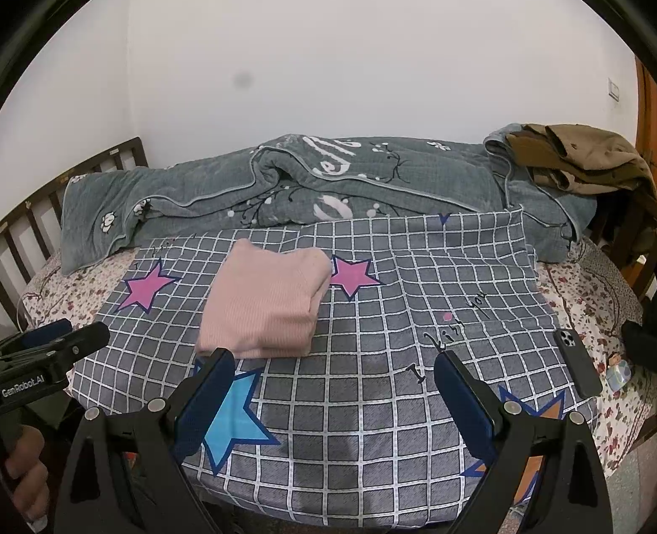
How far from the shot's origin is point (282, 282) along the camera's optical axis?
0.416 meters

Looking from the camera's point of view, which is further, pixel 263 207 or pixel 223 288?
pixel 263 207

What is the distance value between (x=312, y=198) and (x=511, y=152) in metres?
0.527

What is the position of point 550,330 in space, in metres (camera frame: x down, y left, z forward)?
(0.108, -0.402, 0.331)

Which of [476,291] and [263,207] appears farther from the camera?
[263,207]

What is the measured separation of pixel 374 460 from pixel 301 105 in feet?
3.345

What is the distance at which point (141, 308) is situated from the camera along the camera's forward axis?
438mm

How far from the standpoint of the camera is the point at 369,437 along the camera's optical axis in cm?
25.5

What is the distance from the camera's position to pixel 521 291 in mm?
433

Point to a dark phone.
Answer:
(575, 363)

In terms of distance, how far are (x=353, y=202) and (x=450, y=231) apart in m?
0.236

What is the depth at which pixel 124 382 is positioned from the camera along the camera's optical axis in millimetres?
313

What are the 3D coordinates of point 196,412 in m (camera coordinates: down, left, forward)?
(0.050, 0.046, 0.071)

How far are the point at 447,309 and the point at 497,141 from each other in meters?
0.469

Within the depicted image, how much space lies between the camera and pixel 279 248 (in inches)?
23.39

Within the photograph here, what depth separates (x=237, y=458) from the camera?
251 mm

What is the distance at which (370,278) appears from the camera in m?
0.499

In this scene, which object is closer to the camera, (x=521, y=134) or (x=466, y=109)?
(x=521, y=134)
